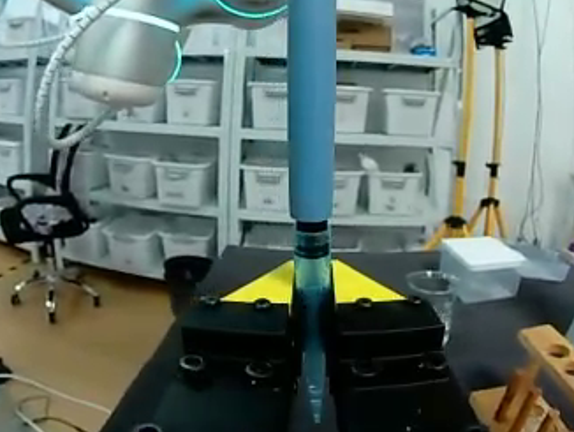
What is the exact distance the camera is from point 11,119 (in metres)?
1.939

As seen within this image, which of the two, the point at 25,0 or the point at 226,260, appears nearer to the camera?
the point at 226,260

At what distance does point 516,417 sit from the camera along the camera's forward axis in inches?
8.80

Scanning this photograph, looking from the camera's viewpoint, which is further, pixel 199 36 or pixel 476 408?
pixel 199 36

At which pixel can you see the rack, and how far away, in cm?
(573, 397), 18.0 cm

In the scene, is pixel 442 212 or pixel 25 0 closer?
pixel 442 212

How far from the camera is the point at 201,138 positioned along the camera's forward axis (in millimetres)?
2197

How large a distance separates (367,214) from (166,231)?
1.123 m

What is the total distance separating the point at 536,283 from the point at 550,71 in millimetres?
2386

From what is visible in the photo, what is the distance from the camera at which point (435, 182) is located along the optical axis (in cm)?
218.9

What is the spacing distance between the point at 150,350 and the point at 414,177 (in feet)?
4.933

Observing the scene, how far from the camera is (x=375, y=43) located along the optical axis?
188.5 cm

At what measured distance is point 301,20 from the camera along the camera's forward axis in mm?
70

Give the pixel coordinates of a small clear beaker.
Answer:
(432,298)

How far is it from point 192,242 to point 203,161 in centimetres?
45.3

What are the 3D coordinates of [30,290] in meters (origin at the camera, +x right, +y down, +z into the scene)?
(-1.477, 0.525, 1.774)

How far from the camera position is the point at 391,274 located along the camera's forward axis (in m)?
0.641

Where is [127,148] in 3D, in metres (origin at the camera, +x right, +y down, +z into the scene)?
(-1.060, -0.396, 2.279)

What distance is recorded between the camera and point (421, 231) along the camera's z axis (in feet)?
7.159
